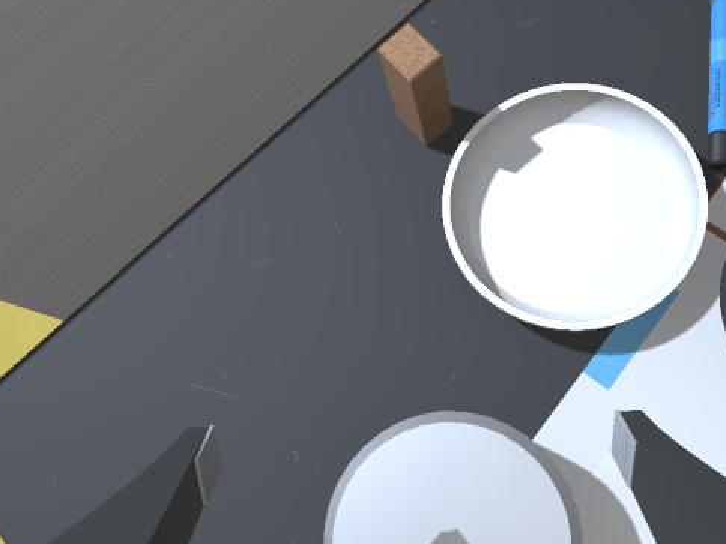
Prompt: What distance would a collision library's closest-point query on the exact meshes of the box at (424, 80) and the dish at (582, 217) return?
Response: ~1.4 cm

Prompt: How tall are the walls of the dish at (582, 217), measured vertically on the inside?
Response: ~1.5 cm

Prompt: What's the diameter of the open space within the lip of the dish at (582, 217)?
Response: ~9.2 cm

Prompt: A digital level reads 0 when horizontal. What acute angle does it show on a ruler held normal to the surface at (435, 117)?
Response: ~0°

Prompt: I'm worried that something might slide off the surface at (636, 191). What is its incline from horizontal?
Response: ~0°

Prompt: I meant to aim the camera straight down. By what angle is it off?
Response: ~20°

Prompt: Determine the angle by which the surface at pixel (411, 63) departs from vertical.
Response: ~89°

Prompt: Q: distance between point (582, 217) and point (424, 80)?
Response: ~8.1 cm

